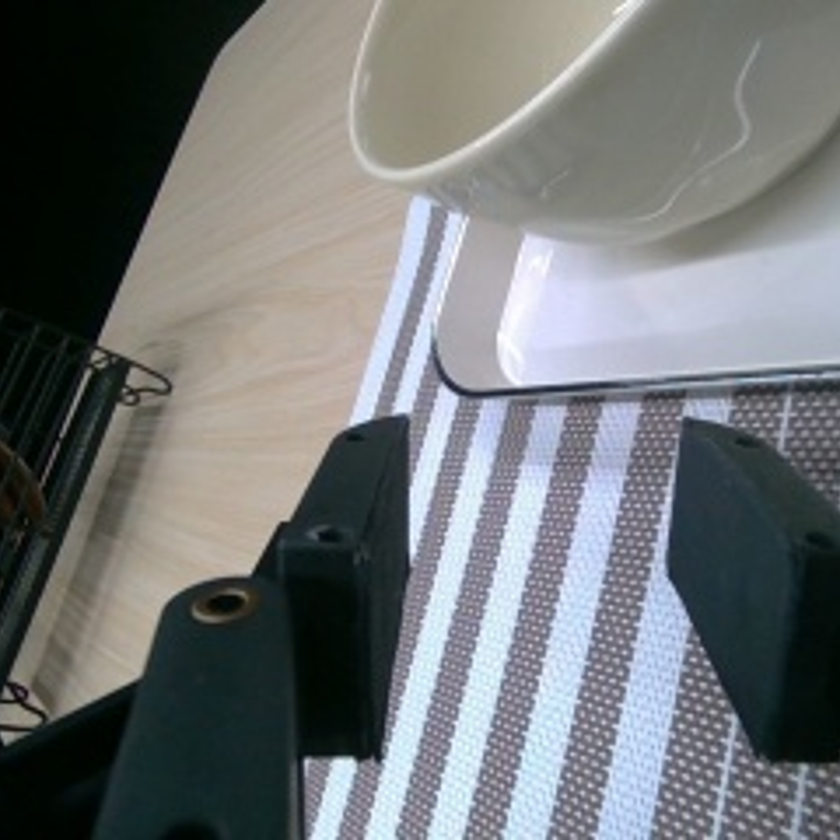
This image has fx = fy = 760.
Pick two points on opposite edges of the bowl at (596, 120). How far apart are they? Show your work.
True size ≈ 9.8 cm
Opposite edges: (351, 122), (838, 122)
Size in pixels = 838 - 351 = 487 px
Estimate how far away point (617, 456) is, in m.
0.17
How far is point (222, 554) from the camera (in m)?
0.31
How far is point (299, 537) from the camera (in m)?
0.07
